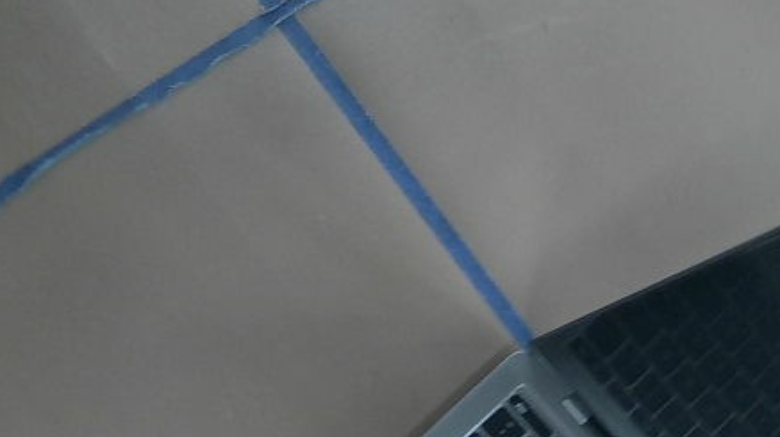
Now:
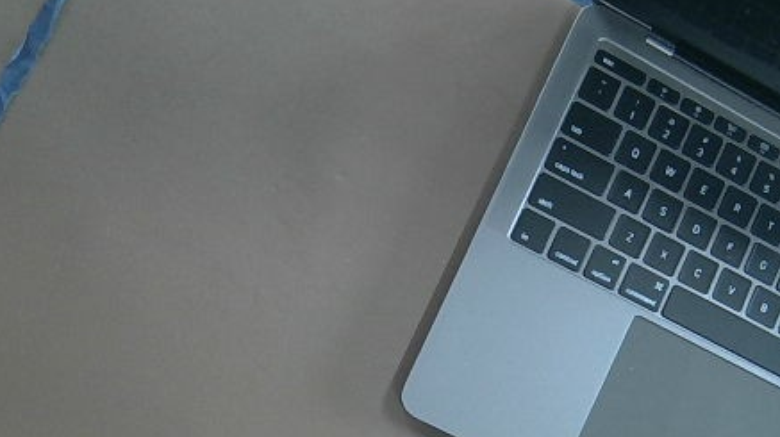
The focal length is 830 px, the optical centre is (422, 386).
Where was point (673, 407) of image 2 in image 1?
out of view
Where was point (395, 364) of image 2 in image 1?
out of view
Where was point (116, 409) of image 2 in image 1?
out of view
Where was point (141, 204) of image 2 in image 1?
[34, 371]
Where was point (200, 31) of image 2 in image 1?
[161, 239]
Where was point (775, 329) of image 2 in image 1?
out of view
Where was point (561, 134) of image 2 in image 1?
out of view
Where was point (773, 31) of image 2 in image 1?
[688, 435]
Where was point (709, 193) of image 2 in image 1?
out of view
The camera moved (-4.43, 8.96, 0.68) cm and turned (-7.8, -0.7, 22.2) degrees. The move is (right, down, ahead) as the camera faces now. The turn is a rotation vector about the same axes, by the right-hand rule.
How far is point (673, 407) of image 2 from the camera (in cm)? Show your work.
Match in image 1: out of view, so can't triangulate
Depth by eye ~ 40.0 cm
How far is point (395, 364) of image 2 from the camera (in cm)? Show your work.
Match in image 1: out of view, so can't triangulate
Depth by eye ~ 38.4 cm
